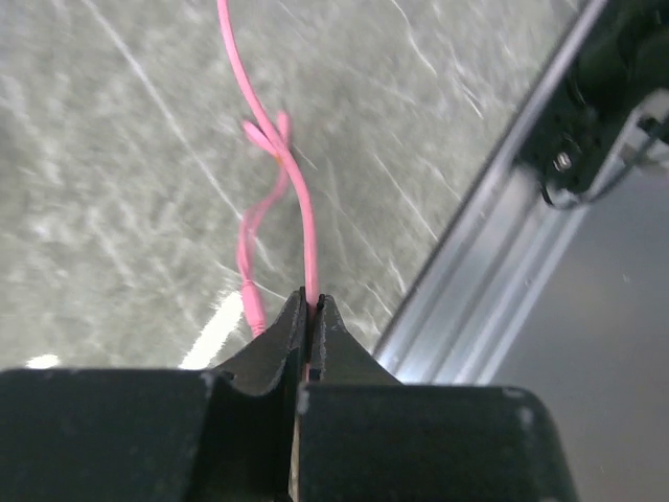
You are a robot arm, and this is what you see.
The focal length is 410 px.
[request] please estimate depth for the aluminium rail at [470, 281]
A: 2 in B: 14 in C: 4 in D: 8 in
[reply] B
[request] What is the distance between the camera and the spot at [23, 304]?
A: 13 in B: 87 in C: 25 in D: 47 in
[reply] A
[request] Tell me how far into the scene the spot at [359, 298] sits, measured from the camera.
A: 56 in B: 14 in C: 28 in D: 7 in
[reply] B
[request] How far is the aluminium rail at [470, 281] away from the spot at [253, 133]?
A: 6 in B: 12 in C: 9 in
[reply] C
